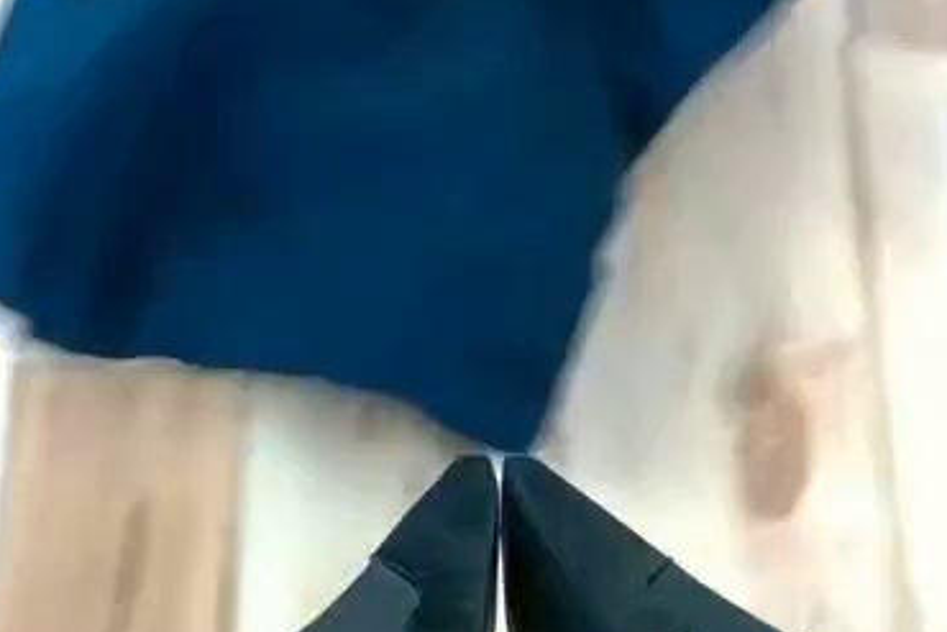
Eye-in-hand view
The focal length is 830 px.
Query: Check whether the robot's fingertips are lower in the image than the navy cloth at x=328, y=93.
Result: Yes
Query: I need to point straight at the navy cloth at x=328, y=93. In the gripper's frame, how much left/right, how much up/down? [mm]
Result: Left by 29 millimetres, up by 49 millimetres
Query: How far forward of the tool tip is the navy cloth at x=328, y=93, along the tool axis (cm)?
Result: 6.3 centimetres
